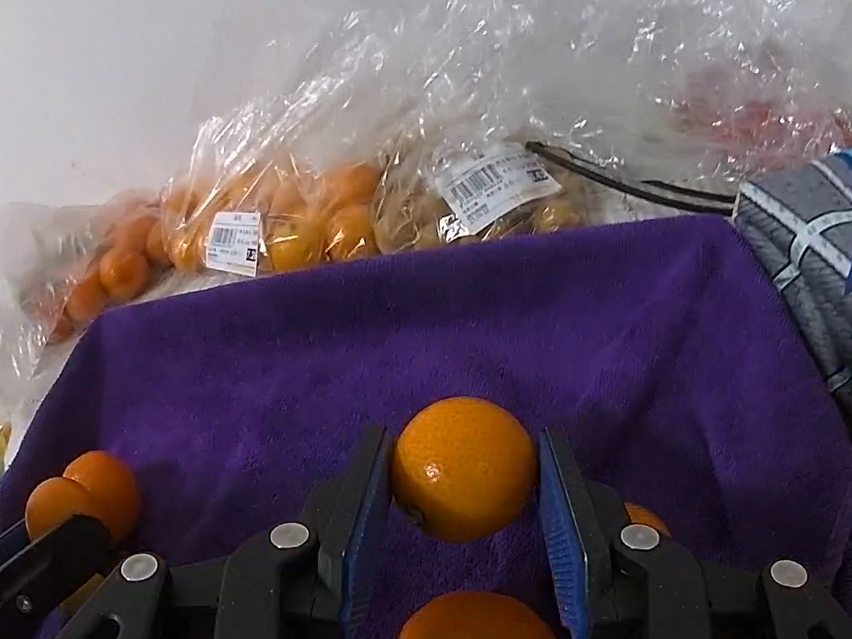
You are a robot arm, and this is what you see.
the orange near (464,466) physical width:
3.3 cm.
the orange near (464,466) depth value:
10.6 cm.
